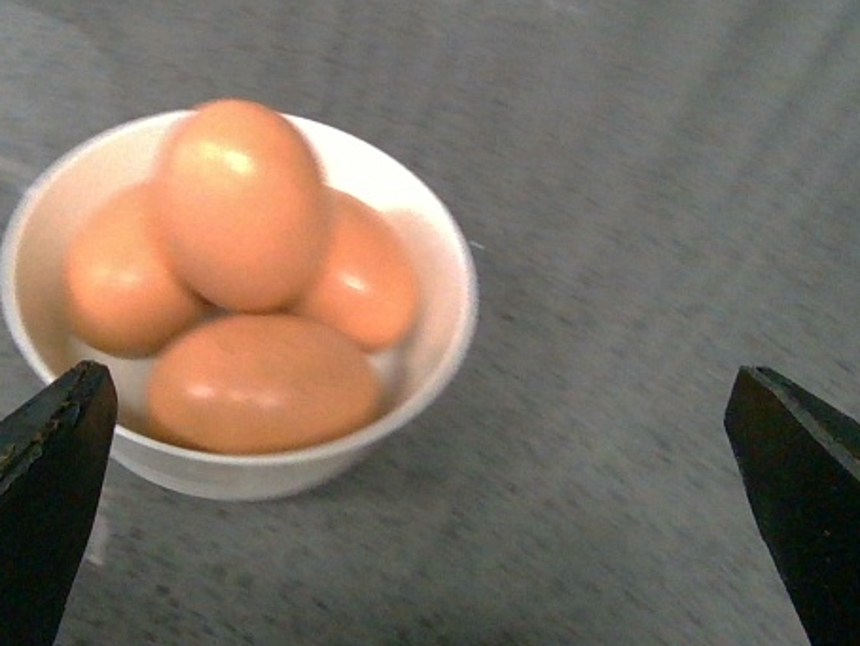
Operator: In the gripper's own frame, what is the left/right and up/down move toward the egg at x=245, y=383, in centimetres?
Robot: In the gripper frame, pointing the fingers straight at the egg at x=245, y=383 calls for a shift of 3.1 centimetres left and 4.6 centimetres down.
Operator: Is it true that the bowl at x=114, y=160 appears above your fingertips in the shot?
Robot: Yes.
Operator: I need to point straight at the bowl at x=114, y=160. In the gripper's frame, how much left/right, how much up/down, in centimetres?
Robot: It's 7.3 centimetres left and 2.2 centimetres down in the gripper's frame.
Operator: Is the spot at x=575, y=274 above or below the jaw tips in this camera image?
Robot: The spot at x=575, y=274 appears above the jaw tips in the camera image.
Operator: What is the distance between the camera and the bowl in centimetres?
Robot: That's 21.2 centimetres.
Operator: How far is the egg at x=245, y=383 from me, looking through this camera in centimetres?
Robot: Its depth is about 16.8 centimetres.
